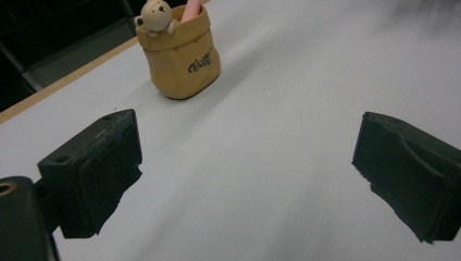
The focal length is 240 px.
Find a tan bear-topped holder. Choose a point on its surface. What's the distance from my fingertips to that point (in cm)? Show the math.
Where the fingertips would meet: pixel (251, 134), depth: about 11.2 cm
Tan bear-topped holder: pixel (182, 52), depth: about 23.7 cm
Ahead = object depth - fingertip depth = 23.7 - 11.2 = 12.5 cm
Right of the fingertips: about -5.8 cm
Down from the fingertips: about -8.0 cm
Distance = sqrt(ahead^2 + right^2 + down^2) = sqrt(12.5^2 + (-5.8)^2 + (-8.0)^2) = 15.9 cm
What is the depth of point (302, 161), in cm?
17.8
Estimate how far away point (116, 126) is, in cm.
8.3
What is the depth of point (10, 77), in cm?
125.6
